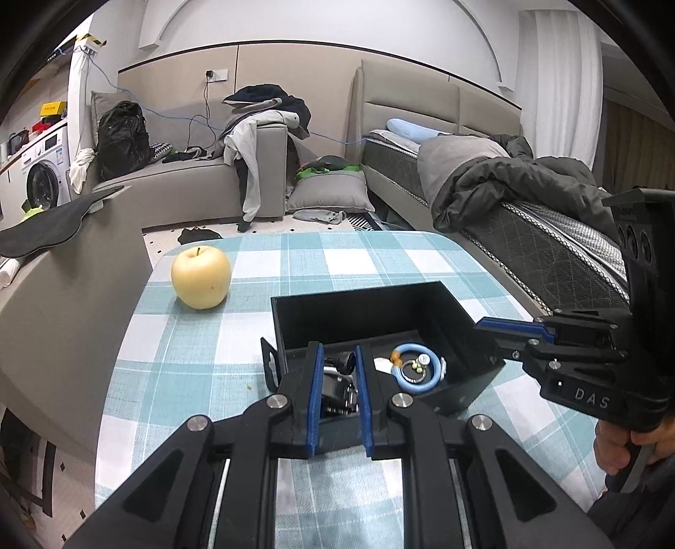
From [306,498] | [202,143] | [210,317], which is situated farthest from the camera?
[202,143]

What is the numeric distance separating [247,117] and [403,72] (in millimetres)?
1277

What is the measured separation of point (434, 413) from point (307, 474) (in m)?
0.149

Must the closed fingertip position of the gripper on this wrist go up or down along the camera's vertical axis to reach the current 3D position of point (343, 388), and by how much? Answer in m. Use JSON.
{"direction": "down", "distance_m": 0.046}

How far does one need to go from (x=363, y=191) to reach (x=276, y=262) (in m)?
1.186

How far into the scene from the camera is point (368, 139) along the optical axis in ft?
5.008

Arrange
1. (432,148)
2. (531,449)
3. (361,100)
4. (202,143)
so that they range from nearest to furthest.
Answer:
(531,449)
(432,148)
(202,143)
(361,100)

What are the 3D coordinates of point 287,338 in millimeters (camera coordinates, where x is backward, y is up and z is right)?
(-246, -48, -48)

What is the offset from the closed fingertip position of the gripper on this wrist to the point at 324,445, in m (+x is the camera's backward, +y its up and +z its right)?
(-0.032, -0.078, -0.009)

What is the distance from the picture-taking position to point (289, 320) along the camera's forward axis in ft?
0.766

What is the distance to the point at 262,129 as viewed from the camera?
1.001 metres

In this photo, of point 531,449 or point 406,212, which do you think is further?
point 406,212

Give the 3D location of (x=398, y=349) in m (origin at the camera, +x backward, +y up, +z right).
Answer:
(-0.261, -0.064, 0.064)

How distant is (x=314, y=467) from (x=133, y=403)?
0.184m

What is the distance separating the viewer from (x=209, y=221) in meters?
1.252

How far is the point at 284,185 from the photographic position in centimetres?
123.8

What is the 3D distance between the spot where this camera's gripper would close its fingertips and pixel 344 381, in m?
0.085

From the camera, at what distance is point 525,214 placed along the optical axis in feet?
1.851

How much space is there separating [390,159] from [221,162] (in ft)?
2.926

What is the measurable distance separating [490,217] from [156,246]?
143.7 cm

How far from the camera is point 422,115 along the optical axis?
5.205 feet

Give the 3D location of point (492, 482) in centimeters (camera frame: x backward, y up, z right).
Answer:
(-4.2, -4.8, 3.8)

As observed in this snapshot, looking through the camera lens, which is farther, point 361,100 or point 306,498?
point 361,100

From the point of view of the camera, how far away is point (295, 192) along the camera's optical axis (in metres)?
1.413

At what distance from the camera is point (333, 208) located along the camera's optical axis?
1377mm

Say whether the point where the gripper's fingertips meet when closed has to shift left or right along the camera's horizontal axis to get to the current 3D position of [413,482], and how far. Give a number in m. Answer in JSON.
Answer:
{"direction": "right", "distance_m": 0.019}

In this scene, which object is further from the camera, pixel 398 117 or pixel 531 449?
pixel 398 117
